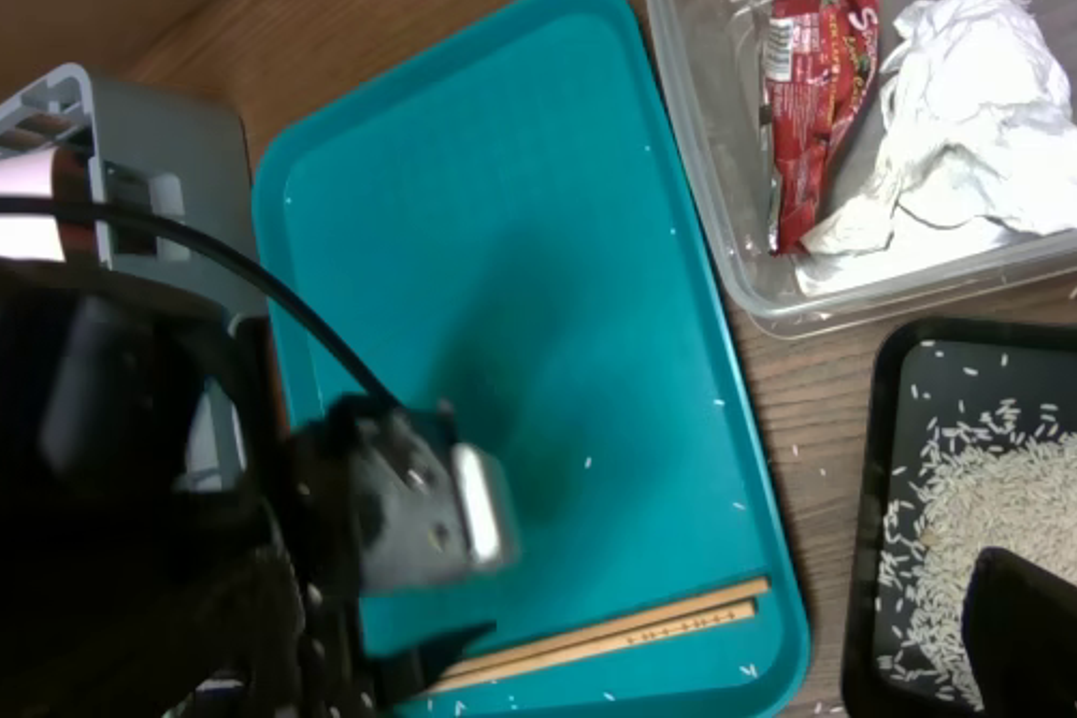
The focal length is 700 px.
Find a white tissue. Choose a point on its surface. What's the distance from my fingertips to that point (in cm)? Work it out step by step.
Where the fingertips would meet: pixel (626, 584), depth ≈ 9.5 cm
White tissue: pixel (985, 151), depth ≈ 29.4 cm
Ahead = object depth − fingertip depth = 29.4 − 9.5 = 19.9 cm
Right of the fingertips ≈ 15.1 cm
Down from the fingertips ≈ -11.0 cm
Distance = √(ahead² + right² + down²) = √(19.9² + 15.1² + (-11.0)²) = 27.3 cm
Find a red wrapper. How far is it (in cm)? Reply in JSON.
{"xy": [822, 22], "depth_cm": 33.1}
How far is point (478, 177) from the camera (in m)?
0.429
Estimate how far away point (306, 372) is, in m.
0.474
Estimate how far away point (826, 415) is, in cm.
34.5
